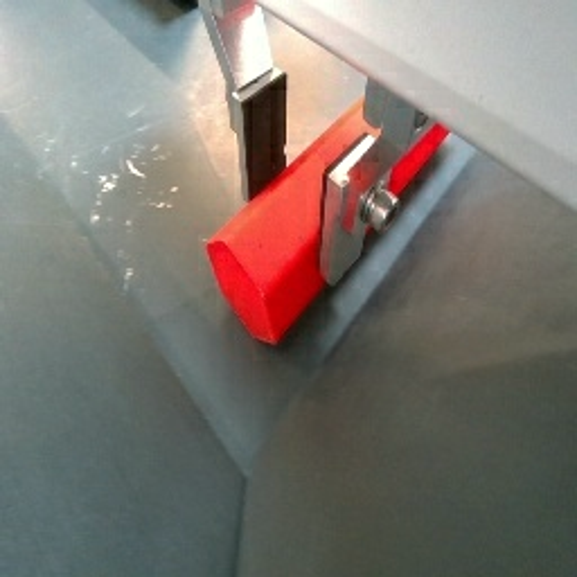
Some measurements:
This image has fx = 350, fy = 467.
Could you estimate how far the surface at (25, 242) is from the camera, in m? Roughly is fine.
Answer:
The surface at (25, 242) appears at a camera distance of 0.14 m.
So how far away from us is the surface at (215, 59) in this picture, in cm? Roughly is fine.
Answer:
The estimated depth of the surface at (215, 59) from the camera is 23 cm.
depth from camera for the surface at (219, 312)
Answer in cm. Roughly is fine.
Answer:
The z-distance from the camera to the surface at (219, 312) is 16 cm.
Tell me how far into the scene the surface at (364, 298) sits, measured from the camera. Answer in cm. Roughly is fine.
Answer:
The surface at (364, 298) is at a depth of 16 cm.
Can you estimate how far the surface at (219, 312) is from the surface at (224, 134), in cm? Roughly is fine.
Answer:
The distance separating the surface at (224, 134) and the surface at (219, 312) is roughly 9 cm.
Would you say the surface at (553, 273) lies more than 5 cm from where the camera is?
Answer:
yes
